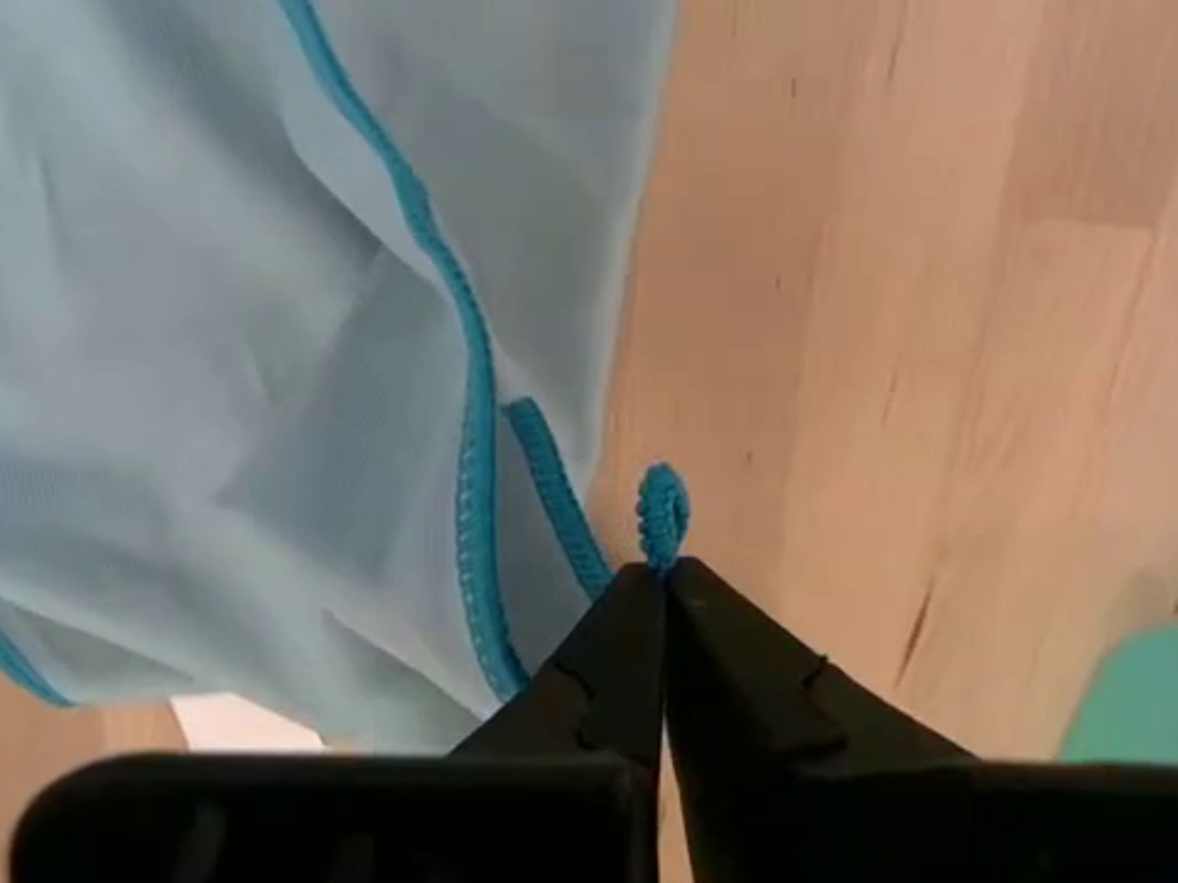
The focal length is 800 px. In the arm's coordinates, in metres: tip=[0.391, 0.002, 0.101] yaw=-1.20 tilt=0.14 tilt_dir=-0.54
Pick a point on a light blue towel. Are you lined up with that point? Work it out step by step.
Light blue towel: at (207, 241)
Spot straight below the gripper: (574, 419)
Offset right in the image ≈ -0.087 m
Offset up in the image ≈ 0.046 m
Image right, in the arm's axes = (cos(yaw), sin(yaw)) = (cos(-1.20), sin(-1.20)) = (0.362, -0.932)
Image up, in the arm's axes = (-sin(yaw), cos(yaw)) = (0.932, 0.362)
Move = offset right × image right + offset up × image up = -0.087 × (0.362, -0.932) + 0.046 × (0.932, 0.362) = (0.011, 0.098) m
Target = tip + move = (0.391, 0.002) + (0.011, 0.098) = (0.402, 0.100) m
Distance to move = √(0.011² + 0.098²) = 0.099 m
Lined up (within 0.02 m)? 0.099 ≥ 0.02, so no
